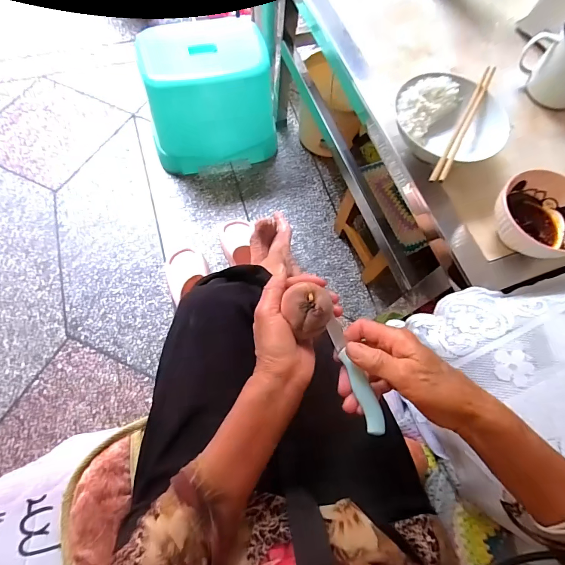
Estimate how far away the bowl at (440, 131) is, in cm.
48.5
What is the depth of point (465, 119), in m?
0.435
